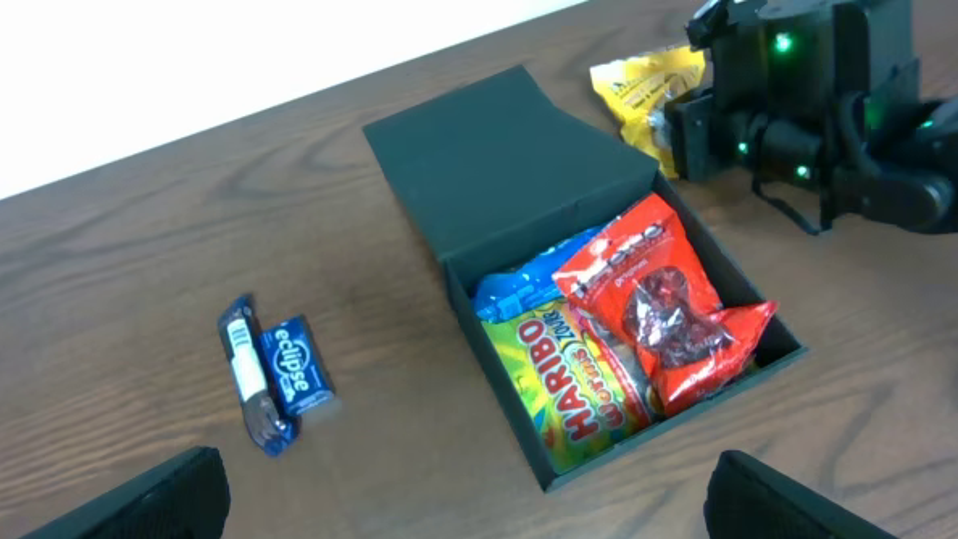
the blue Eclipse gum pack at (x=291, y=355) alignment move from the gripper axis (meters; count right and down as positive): -0.144, 0.172
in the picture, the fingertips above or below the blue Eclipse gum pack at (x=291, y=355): below
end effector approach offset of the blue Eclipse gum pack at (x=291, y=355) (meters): 0.302
